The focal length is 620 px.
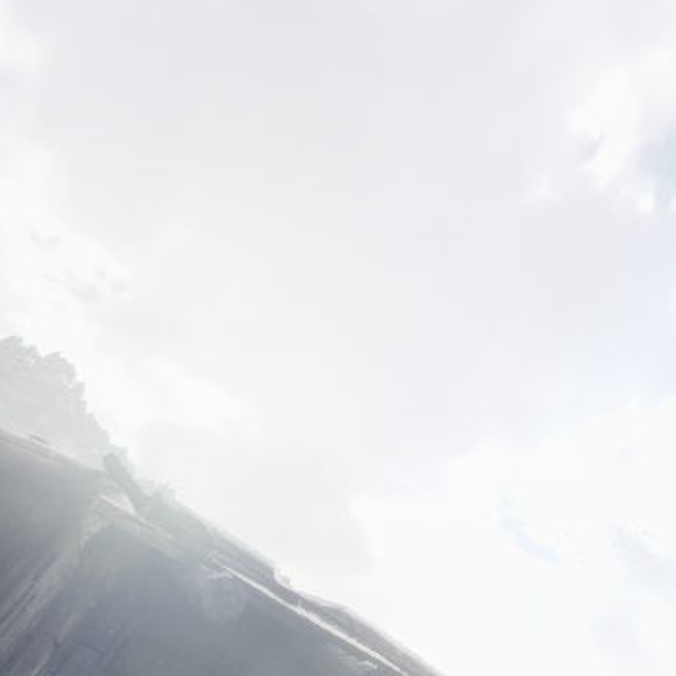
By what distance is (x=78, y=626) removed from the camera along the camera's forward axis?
3671mm

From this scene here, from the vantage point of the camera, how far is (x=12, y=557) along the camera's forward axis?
5561mm

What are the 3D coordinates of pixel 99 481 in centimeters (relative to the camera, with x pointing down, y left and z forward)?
(141, 223, 586)

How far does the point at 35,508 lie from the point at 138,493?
1.04 meters

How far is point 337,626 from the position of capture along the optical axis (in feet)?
14.4

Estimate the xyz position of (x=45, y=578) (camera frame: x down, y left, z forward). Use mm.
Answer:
(1795, 2134, 4450)

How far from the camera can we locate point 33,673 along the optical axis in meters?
3.47

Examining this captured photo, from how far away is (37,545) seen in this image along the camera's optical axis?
5617 mm

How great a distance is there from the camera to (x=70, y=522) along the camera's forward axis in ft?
18.6

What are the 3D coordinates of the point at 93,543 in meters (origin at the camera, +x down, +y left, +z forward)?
(1.32, 1.53, 3.83)

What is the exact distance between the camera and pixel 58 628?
11.9 feet

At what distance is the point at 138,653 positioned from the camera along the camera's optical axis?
3.74 metres

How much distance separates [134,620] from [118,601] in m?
0.16

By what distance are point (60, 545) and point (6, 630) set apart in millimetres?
1224

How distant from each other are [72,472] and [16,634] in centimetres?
246

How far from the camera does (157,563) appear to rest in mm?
4004
